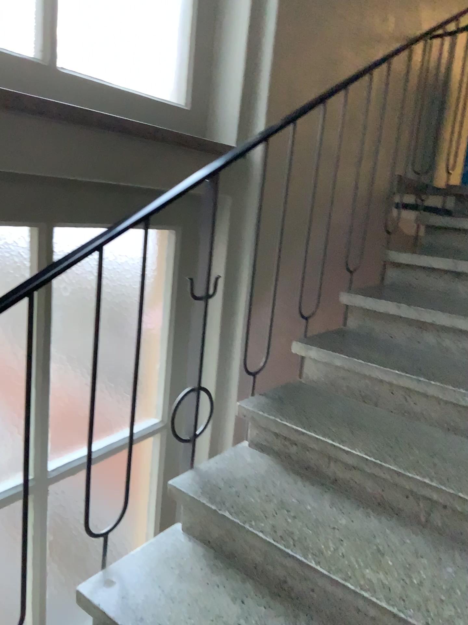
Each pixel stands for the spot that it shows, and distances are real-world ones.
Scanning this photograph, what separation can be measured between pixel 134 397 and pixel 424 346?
1.11 metres

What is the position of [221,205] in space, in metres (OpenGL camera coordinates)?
(-0.04, 0.39, -2.04)

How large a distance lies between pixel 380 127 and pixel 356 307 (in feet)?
3.71

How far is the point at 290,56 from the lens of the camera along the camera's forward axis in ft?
6.79

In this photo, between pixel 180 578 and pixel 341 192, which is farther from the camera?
pixel 341 192

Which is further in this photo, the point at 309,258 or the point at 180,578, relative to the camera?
the point at 309,258

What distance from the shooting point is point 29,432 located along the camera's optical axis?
5.21 ft

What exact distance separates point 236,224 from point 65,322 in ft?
2.62

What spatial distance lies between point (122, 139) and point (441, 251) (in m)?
1.63

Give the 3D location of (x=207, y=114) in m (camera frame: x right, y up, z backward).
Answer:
(-0.10, 0.76, -2.08)

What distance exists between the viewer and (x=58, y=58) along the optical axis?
150 cm

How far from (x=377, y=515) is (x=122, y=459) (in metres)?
0.74

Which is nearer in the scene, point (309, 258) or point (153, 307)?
point (153, 307)

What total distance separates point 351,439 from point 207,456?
82 centimetres

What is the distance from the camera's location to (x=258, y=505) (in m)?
1.45

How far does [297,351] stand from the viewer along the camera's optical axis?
76.6 inches

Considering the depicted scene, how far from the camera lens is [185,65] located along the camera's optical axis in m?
2.01

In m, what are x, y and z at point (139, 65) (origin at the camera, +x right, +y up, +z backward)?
(-0.32, 0.82, -1.77)

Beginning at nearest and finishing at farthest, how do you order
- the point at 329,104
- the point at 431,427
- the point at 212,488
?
the point at 212,488 < the point at 431,427 < the point at 329,104

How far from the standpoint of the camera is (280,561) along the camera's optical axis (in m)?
1.32

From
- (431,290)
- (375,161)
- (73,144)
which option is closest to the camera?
(73,144)

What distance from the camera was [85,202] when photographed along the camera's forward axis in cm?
164

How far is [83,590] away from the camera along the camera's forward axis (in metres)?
1.31
